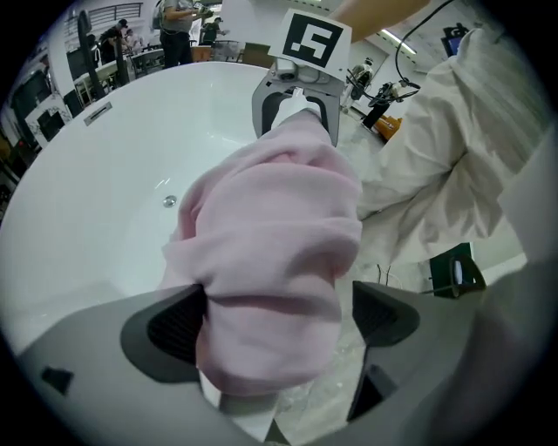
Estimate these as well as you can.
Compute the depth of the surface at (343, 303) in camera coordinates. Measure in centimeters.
64.2 cm.
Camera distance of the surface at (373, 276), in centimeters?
74.7 cm.
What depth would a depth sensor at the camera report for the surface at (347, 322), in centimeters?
59.0 cm.
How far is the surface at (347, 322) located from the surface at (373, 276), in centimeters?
36.0 cm.
